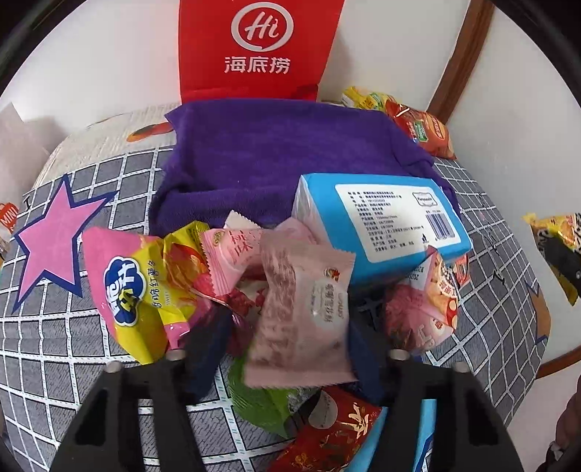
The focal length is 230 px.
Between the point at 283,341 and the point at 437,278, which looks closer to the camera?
the point at 283,341

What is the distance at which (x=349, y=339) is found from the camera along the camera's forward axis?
0.312 ft

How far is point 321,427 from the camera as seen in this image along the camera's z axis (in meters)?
0.089

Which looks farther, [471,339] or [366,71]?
[366,71]

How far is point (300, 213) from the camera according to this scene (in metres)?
0.173

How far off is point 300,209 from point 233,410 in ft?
0.493

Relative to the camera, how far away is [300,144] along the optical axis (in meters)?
0.282

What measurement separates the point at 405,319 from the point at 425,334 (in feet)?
0.056

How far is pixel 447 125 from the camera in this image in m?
0.531

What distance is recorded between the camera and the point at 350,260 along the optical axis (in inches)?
4.82

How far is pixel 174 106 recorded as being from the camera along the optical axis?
325 mm

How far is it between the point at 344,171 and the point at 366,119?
15.9 centimetres

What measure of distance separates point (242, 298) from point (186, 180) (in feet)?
0.338

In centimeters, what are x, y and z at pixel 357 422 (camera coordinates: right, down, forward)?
(4.1, 10.9, 9.4)

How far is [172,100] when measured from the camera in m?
0.337

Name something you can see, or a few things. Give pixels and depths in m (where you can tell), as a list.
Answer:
- pale pink packet (302,317): 0.093 m
- green packet (261,398)
- pink-and-yellow bag (133,288): 0.089 m
- blue box (383,222): 0.148 m
- red packet (327,435): 0.085 m

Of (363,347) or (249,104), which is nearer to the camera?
(363,347)

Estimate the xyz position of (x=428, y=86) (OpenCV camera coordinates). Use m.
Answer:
(0.413, -0.459, 0.471)
